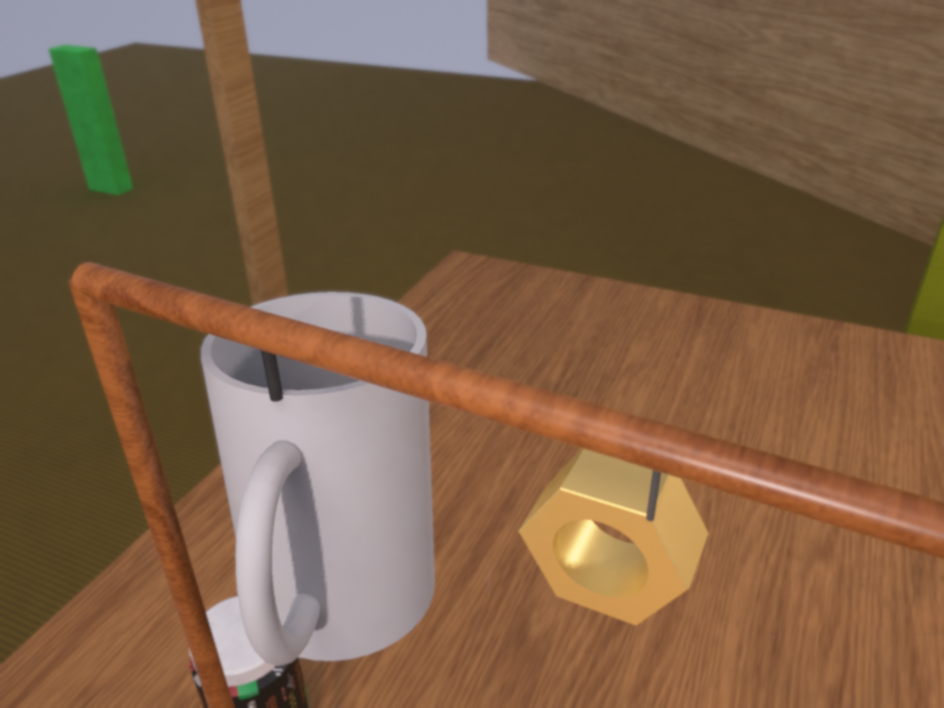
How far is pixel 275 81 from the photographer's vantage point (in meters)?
4.748

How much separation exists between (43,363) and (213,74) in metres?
1.101

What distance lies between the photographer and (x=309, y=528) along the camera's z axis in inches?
9.78

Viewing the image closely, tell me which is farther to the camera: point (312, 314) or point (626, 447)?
point (312, 314)

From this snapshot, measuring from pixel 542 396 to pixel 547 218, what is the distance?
2.801 meters

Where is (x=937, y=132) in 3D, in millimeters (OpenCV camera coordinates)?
(1522, -725, 2557)

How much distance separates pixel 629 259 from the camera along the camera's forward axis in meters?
2.621

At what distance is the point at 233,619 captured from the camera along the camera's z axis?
520 millimetres

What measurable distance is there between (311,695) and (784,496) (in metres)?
0.535

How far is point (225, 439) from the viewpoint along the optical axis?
0.245 meters

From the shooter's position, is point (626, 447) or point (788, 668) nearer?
point (626, 447)

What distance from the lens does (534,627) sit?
648 mm

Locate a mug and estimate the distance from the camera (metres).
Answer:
[331,489], 0.242 metres

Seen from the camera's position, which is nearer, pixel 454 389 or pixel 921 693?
pixel 454 389

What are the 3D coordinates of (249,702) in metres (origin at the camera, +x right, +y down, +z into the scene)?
(-0.142, 0.223, 0.500)

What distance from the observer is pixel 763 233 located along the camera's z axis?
2.778 meters

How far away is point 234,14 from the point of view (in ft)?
4.773

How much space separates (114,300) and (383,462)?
94 millimetres
